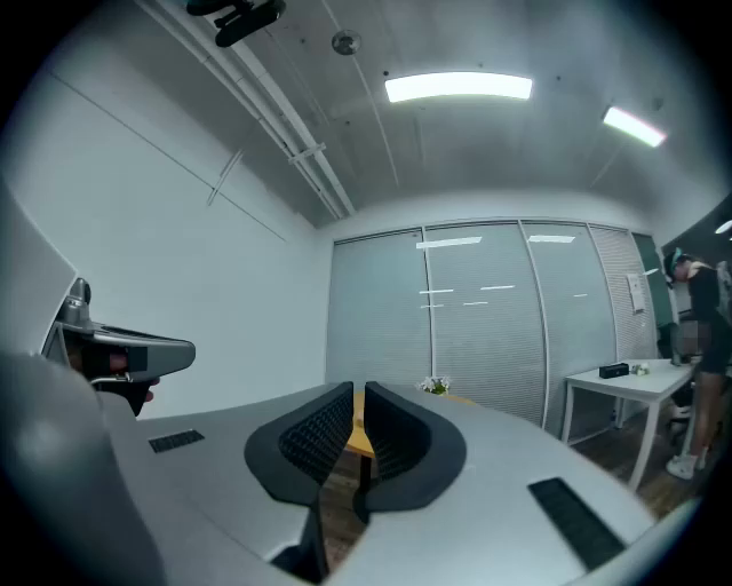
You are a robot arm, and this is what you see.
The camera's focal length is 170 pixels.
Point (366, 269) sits 183 cm from the camera.
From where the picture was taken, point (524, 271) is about 131 cm away.
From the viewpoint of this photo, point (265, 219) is 130 cm away.
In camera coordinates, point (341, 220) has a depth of 207 cm.
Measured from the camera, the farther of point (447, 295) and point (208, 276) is point (447, 295).
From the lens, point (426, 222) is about 171 cm away.
